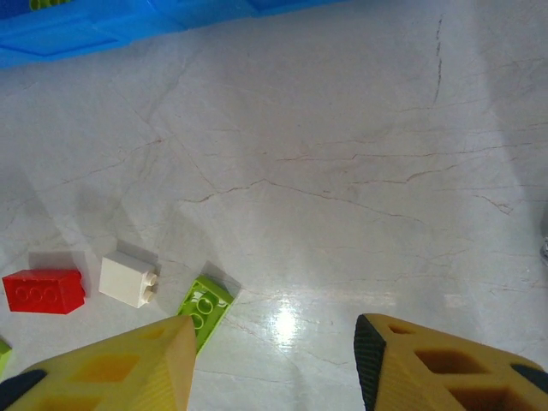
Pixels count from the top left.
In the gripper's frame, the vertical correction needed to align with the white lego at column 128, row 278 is 9 centimeters down.
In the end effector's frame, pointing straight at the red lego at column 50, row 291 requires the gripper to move down.
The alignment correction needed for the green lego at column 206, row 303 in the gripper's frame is 5 centimeters left and 10 centimeters down.
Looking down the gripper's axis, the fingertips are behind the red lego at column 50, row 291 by 15 centimeters.
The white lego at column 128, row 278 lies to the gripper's left.
